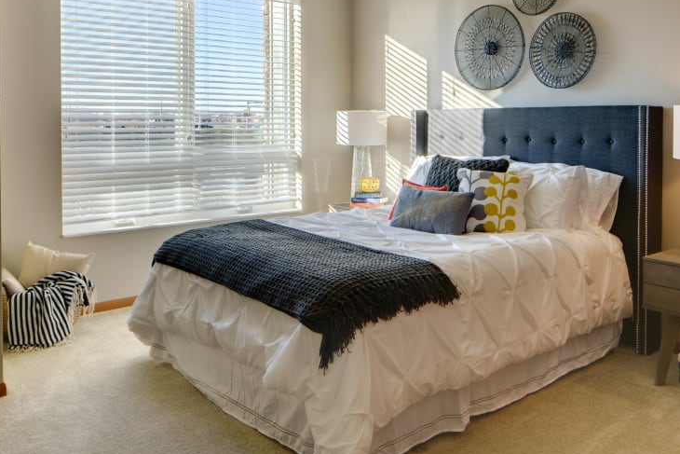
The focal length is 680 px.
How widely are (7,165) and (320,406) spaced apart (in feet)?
8.98

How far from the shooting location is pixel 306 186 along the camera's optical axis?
17.7 ft

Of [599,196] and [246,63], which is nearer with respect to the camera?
[599,196]

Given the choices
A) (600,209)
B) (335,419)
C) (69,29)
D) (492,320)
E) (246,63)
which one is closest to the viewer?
(335,419)

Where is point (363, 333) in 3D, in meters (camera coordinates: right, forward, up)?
(0.08, 2.30, -0.36)

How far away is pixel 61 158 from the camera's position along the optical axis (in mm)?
4221

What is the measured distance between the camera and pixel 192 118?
15.6 feet

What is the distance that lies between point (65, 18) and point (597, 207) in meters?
3.29

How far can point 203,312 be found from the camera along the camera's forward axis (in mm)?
2974

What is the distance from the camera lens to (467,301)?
2.66 m

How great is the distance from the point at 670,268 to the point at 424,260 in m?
1.21

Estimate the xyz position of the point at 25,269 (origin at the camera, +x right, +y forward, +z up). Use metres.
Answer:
(-1.80, 4.01, -0.24)

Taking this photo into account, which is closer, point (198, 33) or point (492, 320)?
point (492, 320)

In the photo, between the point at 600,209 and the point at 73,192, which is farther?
the point at 73,192

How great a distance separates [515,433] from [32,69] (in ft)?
11.0

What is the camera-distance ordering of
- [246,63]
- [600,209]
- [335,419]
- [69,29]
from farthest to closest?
[246,63], [69,29], [600,209], [335,419]

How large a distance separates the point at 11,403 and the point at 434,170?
7.91ft

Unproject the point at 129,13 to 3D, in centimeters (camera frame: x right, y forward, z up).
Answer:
(-134, 438, 137)

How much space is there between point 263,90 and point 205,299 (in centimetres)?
251

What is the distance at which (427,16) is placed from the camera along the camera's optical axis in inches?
188

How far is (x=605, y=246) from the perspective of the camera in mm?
3371

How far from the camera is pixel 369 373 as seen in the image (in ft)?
7.45

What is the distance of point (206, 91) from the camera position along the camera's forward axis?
4797 mm
